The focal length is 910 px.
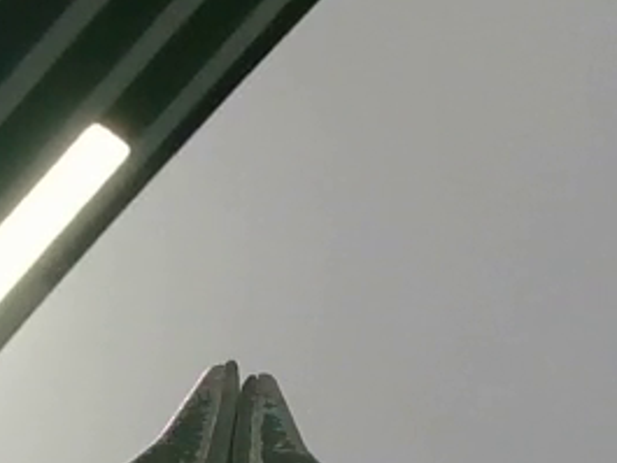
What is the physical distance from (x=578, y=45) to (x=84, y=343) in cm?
42.9

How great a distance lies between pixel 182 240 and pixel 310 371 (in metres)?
0.171

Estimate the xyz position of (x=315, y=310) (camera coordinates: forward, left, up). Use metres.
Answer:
(0.628, -0.005, -0.055)

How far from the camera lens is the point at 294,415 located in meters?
0.603

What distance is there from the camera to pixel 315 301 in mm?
632

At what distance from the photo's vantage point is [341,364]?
0.601 m

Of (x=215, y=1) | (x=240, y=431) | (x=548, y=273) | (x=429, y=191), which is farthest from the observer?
(x=215, y=1)

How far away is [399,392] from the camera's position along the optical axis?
575 millimetres

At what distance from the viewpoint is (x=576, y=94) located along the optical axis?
0.604 m

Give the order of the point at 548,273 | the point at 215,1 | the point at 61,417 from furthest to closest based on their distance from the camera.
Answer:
the point at 215,1 > the point at 61,417 > the point at 548,273

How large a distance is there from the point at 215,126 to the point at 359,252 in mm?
196

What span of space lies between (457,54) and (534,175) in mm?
122

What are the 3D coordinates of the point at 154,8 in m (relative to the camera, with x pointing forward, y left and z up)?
(1.687, 0.282, 0.408)

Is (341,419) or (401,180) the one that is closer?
(341,419)

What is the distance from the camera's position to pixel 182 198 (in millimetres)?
738

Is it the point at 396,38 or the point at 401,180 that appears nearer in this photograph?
the point at 401,180

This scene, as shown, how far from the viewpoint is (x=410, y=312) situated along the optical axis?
0.592m

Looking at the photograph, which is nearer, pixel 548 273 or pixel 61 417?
pixel 548 273

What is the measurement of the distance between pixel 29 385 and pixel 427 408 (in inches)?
13.61

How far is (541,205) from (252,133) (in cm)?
25.1

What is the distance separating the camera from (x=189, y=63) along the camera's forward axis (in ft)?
5.900

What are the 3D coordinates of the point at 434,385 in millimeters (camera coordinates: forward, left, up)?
(566, -78, -96)

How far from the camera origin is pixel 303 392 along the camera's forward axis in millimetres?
605
